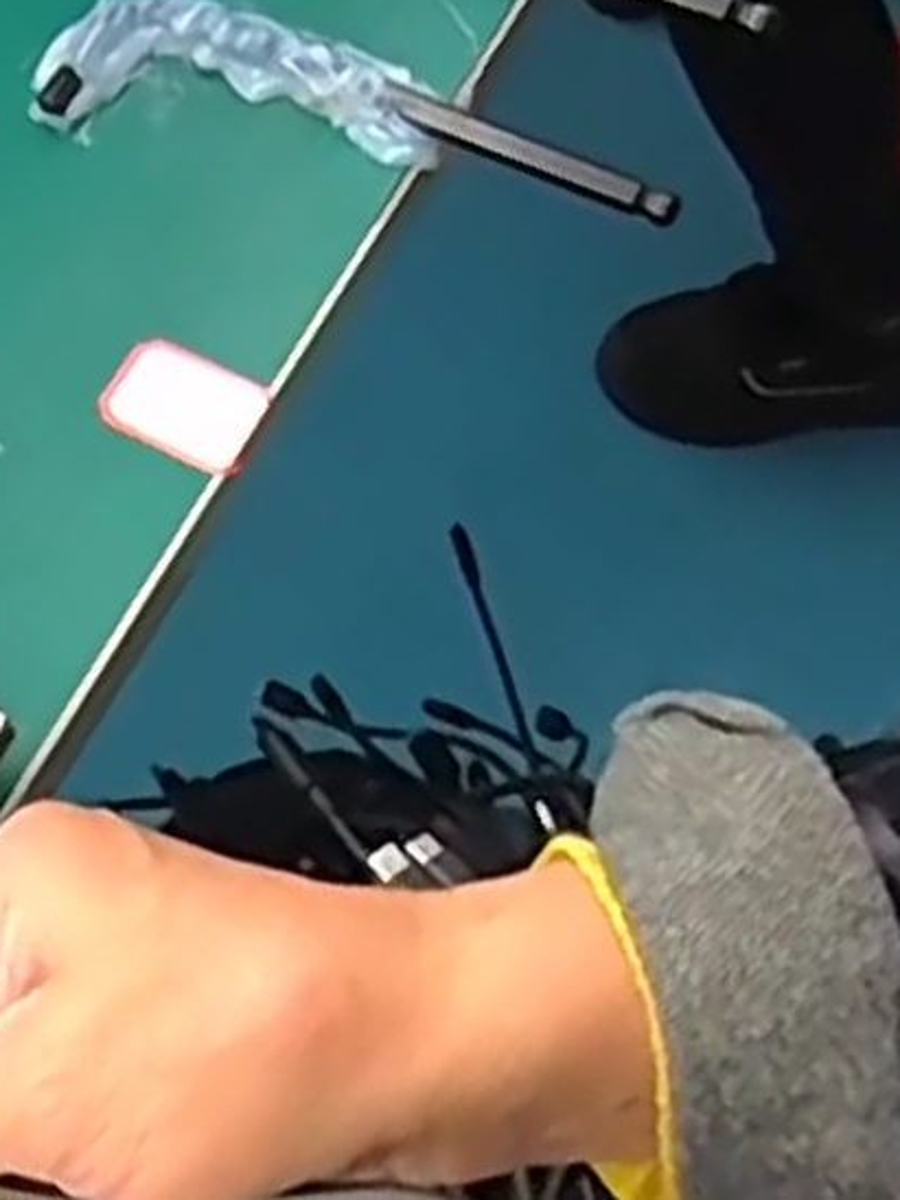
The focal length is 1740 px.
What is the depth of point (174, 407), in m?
0.39
